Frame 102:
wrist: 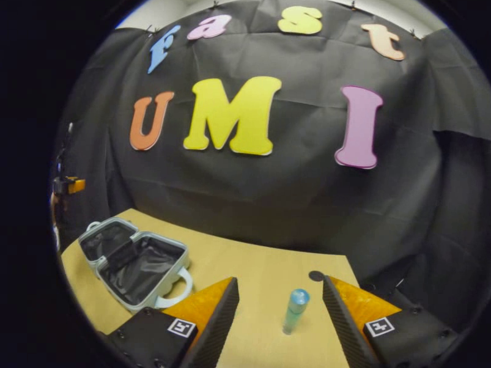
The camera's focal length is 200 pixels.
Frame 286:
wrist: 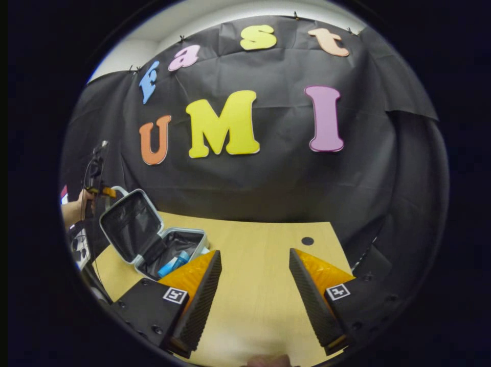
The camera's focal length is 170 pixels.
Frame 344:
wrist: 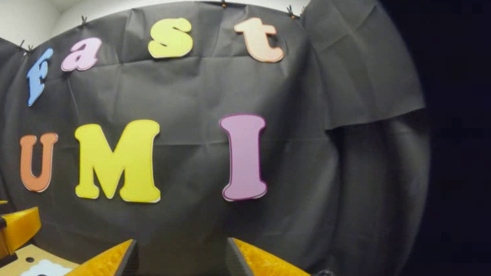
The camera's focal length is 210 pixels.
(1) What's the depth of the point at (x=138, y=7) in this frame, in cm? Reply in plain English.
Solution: The point at (x=138, y=7) appears at a camera distance of 72.5 cm.
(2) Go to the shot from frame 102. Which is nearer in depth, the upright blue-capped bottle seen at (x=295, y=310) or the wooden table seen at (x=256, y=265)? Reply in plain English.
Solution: In the comparison between the upright blue-capped bottle seen at (x=295, y=310) and the wooden table seen at (x=256, y=265), the closer to the camera is the upright blue-capped bottle.
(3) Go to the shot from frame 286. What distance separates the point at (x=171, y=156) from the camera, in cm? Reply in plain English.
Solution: In camera coordinates, the point at (x=171, y=156) has a depth of 81.6 cm.
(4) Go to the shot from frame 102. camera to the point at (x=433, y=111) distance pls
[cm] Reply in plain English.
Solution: The camera is separated from the point at (x=433, y=111) by 43.3 cm.
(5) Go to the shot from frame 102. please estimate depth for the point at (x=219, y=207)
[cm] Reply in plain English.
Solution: Looking through the camera, the point at (x=219, y=207) is about 72.0 cm away.
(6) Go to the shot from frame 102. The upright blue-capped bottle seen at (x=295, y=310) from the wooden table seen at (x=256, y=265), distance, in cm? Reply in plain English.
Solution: Between the upright blue-capped bottle seen at (x=295, y=310) and the wooden table seen at (x=256, y=265), the distance is 32.0 cm.
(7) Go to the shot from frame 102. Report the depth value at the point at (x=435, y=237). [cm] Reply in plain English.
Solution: The camera's distance to the point at (x=435, y=237) comes out to 47.7 cm.
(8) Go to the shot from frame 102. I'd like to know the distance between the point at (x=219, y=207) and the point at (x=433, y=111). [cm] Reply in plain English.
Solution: The real-world distance between the point at (x=219, y=207) and the point at (x=433, y=111) is approximately 99.1 cm.
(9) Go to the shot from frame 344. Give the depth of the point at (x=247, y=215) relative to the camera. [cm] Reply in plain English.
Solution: The point at (x=247, y=215) lies at roughly 64.1 cm from the camera.
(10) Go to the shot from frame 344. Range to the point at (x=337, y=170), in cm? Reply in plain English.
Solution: The distance from the camera to the point at (x=337, y=170) is 79.4 cm.
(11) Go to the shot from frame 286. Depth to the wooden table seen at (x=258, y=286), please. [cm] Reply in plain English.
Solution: The wooden table seen at (x=258, y=286) appears at a camera distance of 38.0 cm.
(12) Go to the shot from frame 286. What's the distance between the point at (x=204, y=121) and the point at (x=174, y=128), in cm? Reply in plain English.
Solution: The point at (x=204, y=121) and the point at (x=174, y=128) are 20.1 cm apart.
